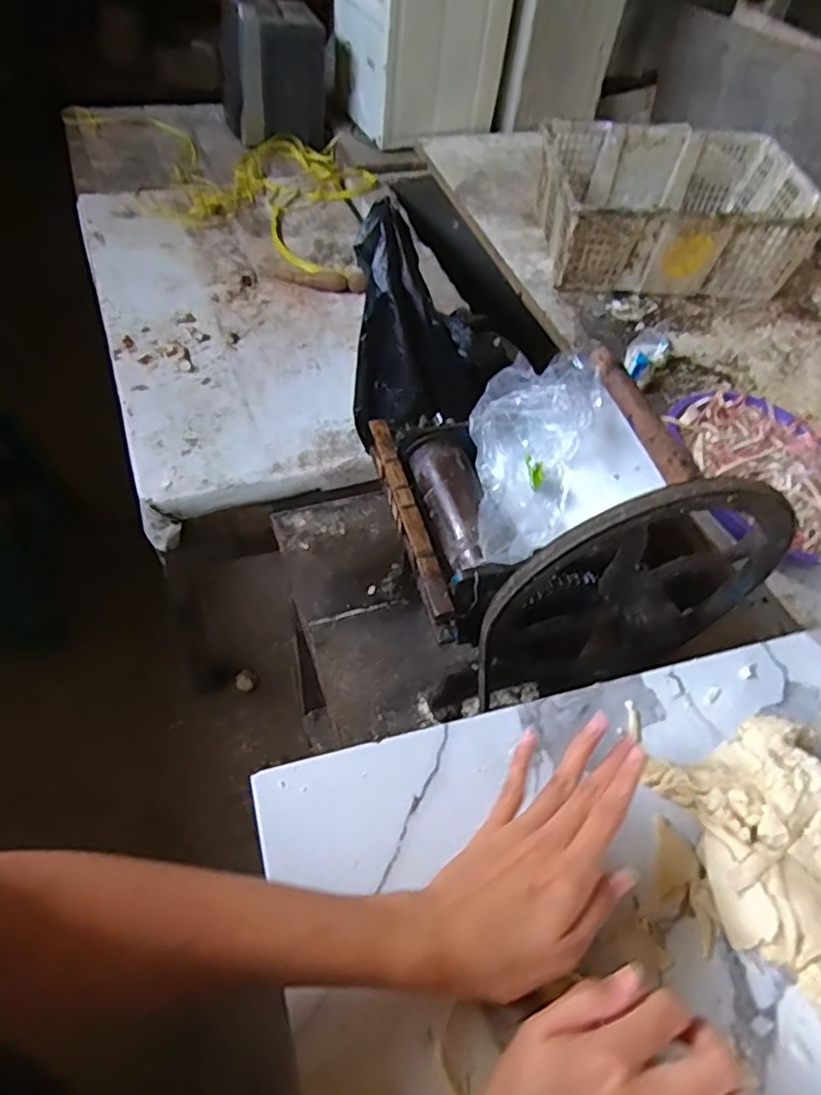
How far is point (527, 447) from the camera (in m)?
0.532
